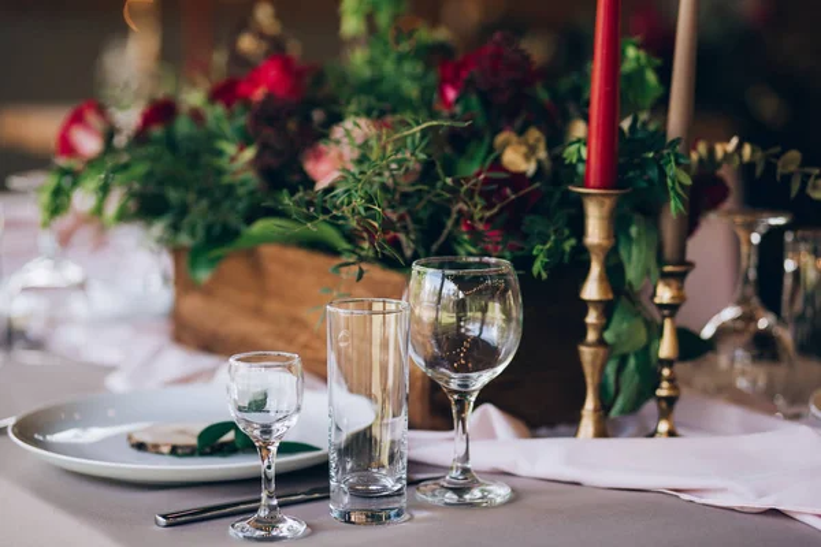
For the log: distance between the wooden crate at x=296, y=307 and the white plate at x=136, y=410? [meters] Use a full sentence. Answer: The 3D distance between the wooden crate at x=296, y=307 and the white plate at x=136, y=410 comes to 0.2 meters.
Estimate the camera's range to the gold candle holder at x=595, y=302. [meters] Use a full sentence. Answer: From the lens, the gold candle holder at x=595, y=302 is about 1.3 meters away.
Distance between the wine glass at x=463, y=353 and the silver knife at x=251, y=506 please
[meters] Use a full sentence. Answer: The straight-line distance between the wine glass at x=463, y=353 and the silver knife at x=251, y=506 is 0.2 meters.
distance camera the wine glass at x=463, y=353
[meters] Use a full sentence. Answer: The distance between the lens and the wine glass at x=463, y=353 is 1.2 meters.
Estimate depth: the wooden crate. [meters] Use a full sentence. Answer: Along the camera's viewing axis, the wooden crate is 1.5 meters out.
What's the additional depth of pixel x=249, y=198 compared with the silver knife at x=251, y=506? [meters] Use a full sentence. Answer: Pixel x=249, y=198 sits deeper in the scene than the silver knife at x=251, y=506, by 0.4 meters.
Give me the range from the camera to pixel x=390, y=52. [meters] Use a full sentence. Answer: Measured from the camera, pixel x=390, y=52 is 1.7 meters away.
